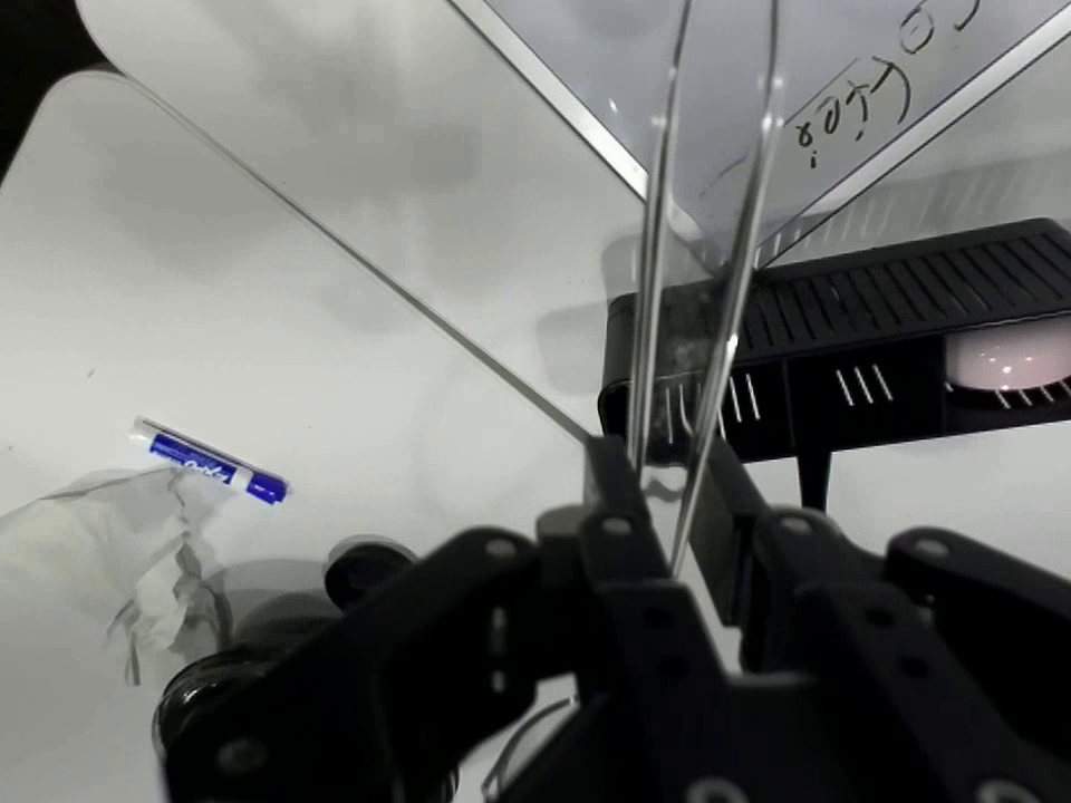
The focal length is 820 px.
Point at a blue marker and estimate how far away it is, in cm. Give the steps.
Position in the image: (180, 450)
Endpoints: (134, 429), (284, 495)
Size in pixels = sqrt((284 - 134)**2 + (495 - 429)**2) = 164 px
Real size ~ 12.3 cm
Distance = focal length * real size / size in pixels = 820 * 12.3 / 164 = 61.5 cm
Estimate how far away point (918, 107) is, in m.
0.431
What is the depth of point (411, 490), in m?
0.627
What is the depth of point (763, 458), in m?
0.427
